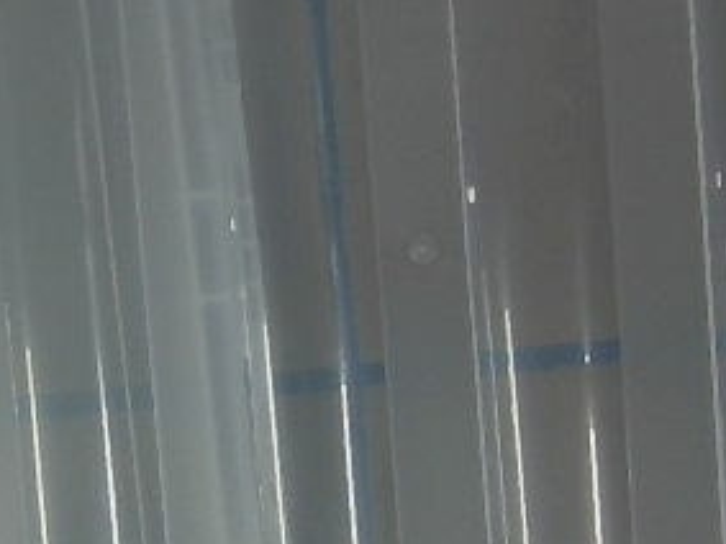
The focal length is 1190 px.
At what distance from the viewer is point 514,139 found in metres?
0.510

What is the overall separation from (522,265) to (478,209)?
0.030 metres

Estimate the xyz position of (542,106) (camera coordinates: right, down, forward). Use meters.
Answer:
(0.074, -0.068, 0.512)

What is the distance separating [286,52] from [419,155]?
0.070 m

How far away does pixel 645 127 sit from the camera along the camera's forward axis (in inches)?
20.37

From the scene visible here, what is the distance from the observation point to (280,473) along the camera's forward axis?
1.625ft

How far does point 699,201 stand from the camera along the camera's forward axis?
0.520 metres

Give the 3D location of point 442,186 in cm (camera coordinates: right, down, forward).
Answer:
(3.3, -3.6, 50.6)

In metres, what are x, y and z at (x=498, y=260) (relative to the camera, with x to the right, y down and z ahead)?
(0.056, -0.005, 0.509)

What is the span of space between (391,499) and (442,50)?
18.8cm

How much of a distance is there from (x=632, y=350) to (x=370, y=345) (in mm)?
111

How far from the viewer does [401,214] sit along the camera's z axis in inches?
19.84

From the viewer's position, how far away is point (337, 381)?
0.499 meters

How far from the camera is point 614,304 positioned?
515 millimetres

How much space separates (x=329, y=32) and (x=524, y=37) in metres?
0.081

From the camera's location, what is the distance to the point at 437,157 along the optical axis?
0.506 meters

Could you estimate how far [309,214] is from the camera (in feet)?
1.636

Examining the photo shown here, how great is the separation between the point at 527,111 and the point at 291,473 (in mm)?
180
